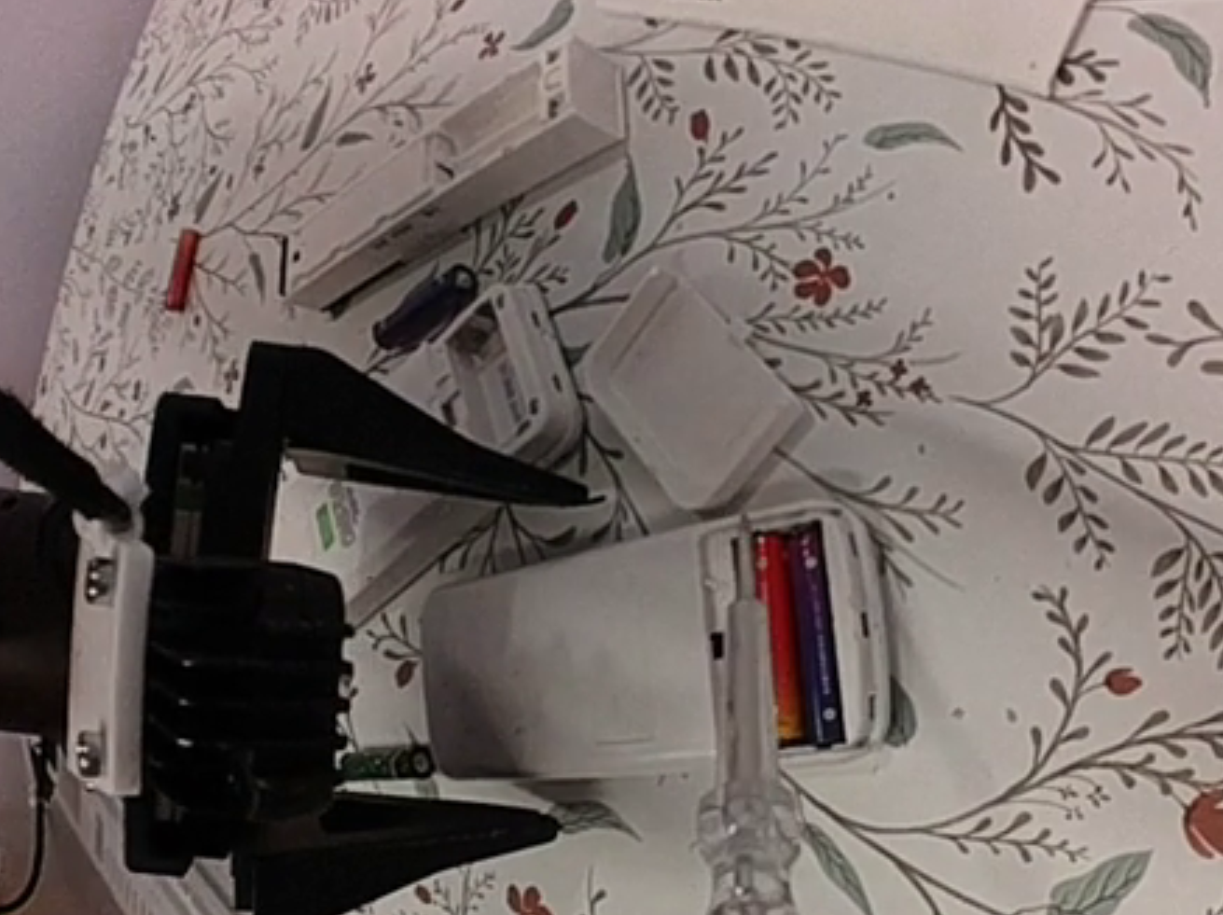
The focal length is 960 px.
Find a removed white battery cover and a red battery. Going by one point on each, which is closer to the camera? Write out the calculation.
Removed white battery cover: pixel (703, 412), depth: about 22.2 cm
Red battery: pixel (188, 239), depth: about 40.6 cm
Compare the depths: 22.2 < 40.6
Answer: removed white battery cover
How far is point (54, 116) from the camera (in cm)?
54.4
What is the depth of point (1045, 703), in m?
0.18
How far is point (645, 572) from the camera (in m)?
0.21
